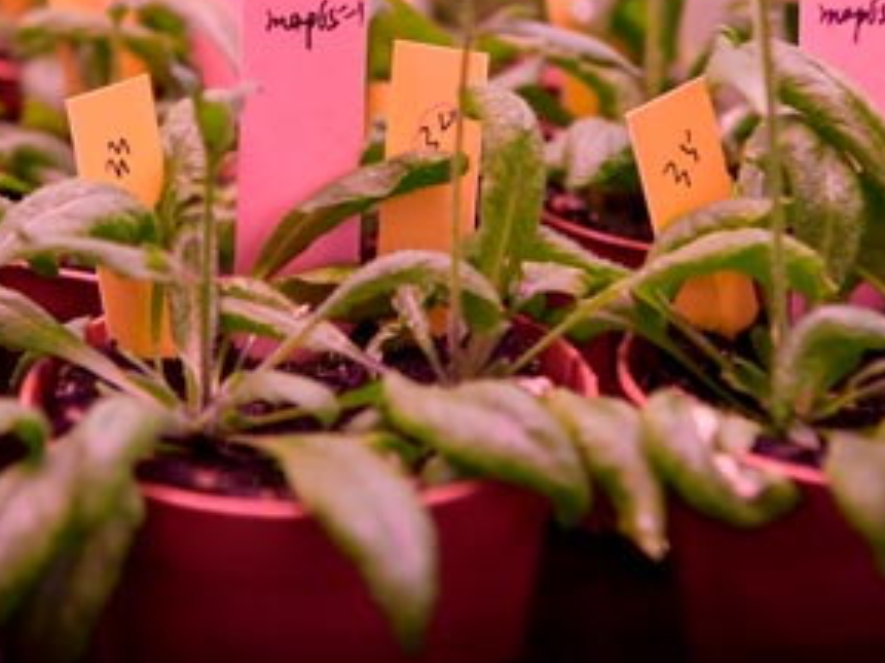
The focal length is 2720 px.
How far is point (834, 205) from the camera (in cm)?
46.8
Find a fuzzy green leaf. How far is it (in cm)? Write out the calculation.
Pixel: (368, 522)
Edge pixels: (309, 436), (430, 618)
Size in the image = √((430 − 309)² + (618 − 436)²) = 219 px
Actual size ≈ 3.2 cm
Distance from the camera = focal length × actual size / size in the image = 2720 × 3.2 / 219 = 39.7 cm
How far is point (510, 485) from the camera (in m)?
0.417
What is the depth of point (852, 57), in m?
0.485
